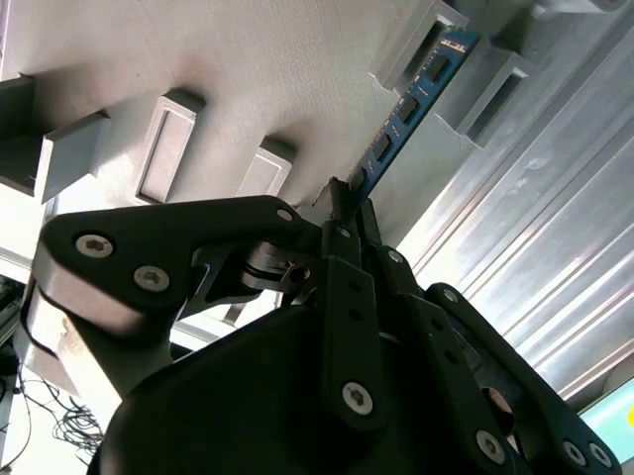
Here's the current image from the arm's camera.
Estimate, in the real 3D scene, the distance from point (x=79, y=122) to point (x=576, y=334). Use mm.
308
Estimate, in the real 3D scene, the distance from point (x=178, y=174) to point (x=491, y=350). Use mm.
161
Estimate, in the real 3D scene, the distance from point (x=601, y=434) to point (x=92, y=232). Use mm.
319
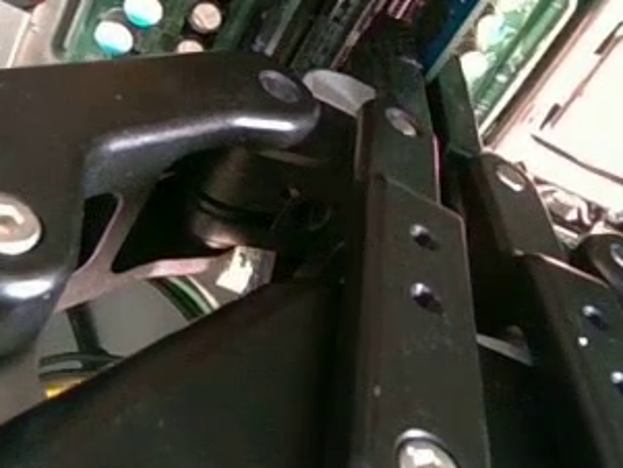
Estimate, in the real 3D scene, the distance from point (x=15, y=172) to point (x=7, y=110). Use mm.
10
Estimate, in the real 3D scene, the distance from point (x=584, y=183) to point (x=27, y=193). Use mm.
148
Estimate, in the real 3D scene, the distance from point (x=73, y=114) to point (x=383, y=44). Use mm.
72
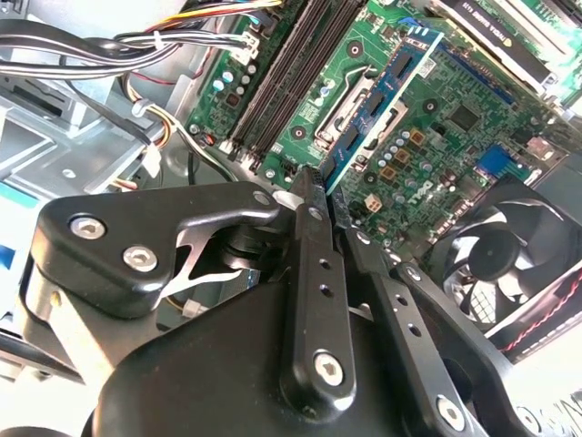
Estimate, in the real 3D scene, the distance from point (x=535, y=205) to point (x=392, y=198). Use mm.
114
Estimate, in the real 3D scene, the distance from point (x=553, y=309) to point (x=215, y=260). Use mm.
186
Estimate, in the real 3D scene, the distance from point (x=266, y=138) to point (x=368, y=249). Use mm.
193
